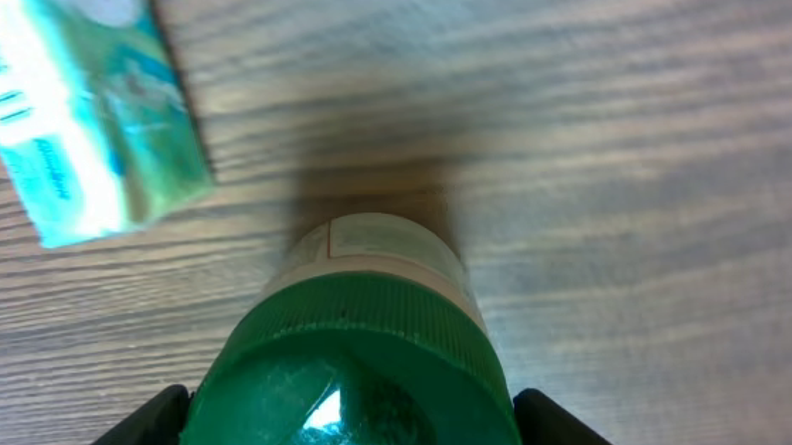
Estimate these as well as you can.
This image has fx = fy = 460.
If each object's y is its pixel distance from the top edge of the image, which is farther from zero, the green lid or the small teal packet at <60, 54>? the green lid
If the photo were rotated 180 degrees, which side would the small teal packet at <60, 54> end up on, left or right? right
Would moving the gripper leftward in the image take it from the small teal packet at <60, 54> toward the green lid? no
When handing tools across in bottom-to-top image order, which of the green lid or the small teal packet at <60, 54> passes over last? the small teal packet
